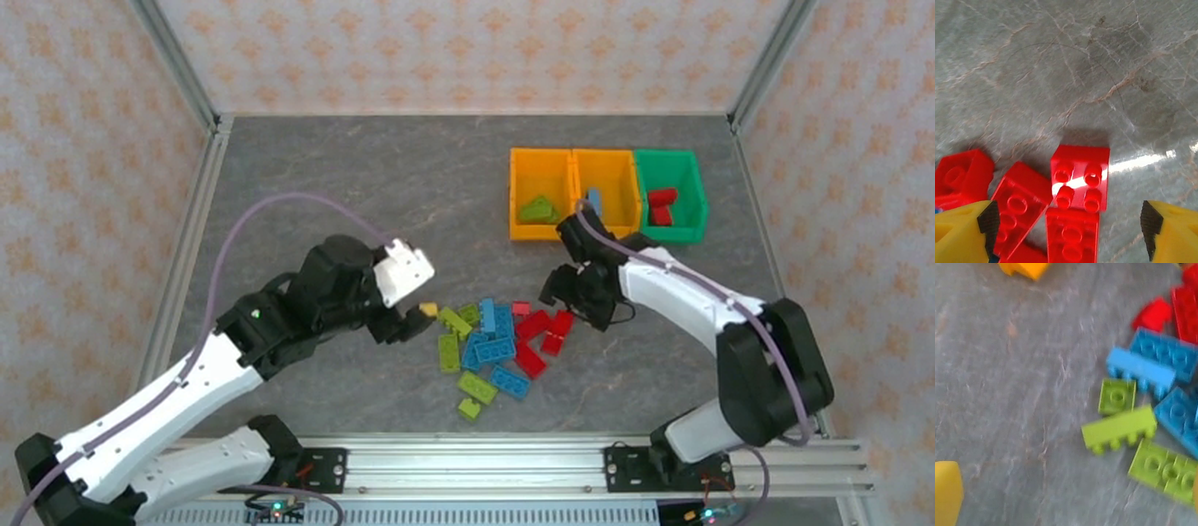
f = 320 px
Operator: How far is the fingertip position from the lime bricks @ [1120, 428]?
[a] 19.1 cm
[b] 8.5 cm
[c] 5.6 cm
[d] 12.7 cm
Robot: a
